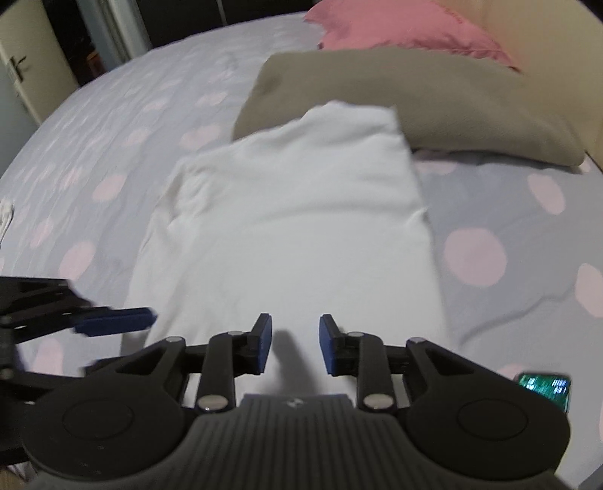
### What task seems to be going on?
A robot gripper seems to be handling or folding a white cloth on a bed.

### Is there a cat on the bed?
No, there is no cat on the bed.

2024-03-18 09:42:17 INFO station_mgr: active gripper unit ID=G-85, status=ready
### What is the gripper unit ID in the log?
The gripper unit ID is G-85.

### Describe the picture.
A black gripper with blue-tipped fingers is in front of a white cloth on a grey bed with pink dots, with pillows behind it and a lit phone-like device at the right.

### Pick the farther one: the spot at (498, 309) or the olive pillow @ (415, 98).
olive pillow @ (415, 98)

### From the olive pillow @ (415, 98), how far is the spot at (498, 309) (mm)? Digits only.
256

